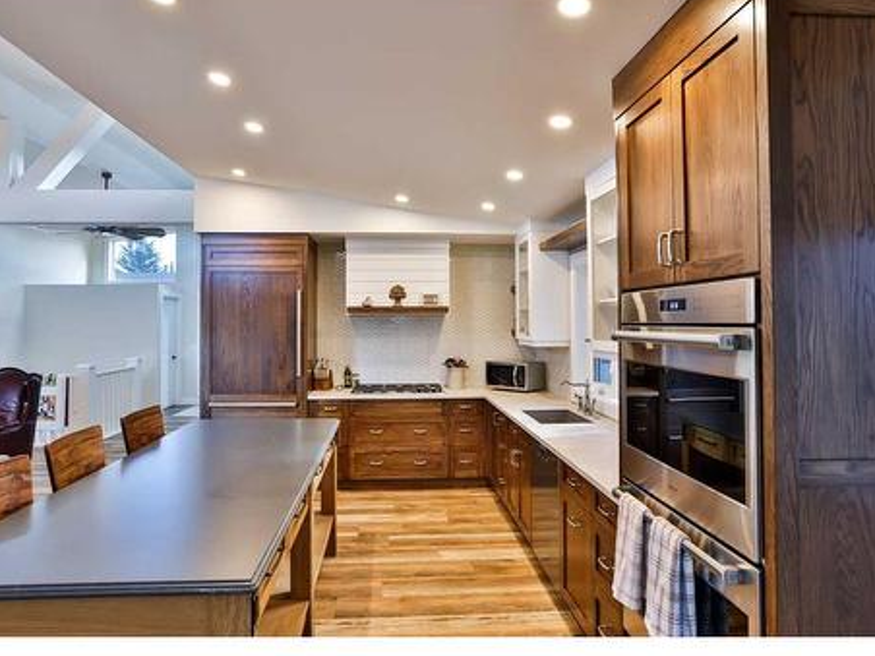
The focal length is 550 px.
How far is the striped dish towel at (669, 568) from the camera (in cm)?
149.5
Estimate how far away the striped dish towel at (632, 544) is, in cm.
170.6
